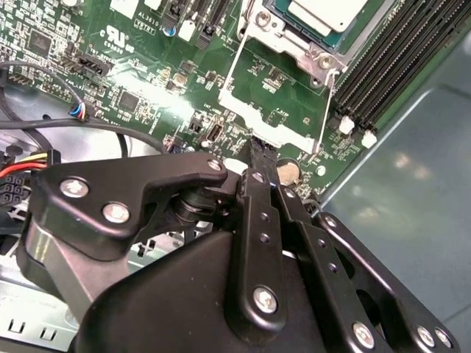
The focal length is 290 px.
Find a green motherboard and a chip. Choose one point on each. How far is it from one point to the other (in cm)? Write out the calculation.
Green motherboard: at (157, 84), depth ≈ 18.8 cm
Chip: at (40, 43), depth ≈ 17.2 cm
Gap across the image ≈ 7.0 cm
Depth gap = 18.8 - 17.2 = 1.6 cm
Total distance = sqrt(gap across the image^2 + depth gap^2) = sqrt(7.0^2 + 1.6^2) = 7.2 cm
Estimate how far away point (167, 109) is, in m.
0.197
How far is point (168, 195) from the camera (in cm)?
9.9
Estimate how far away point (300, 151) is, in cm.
21.7
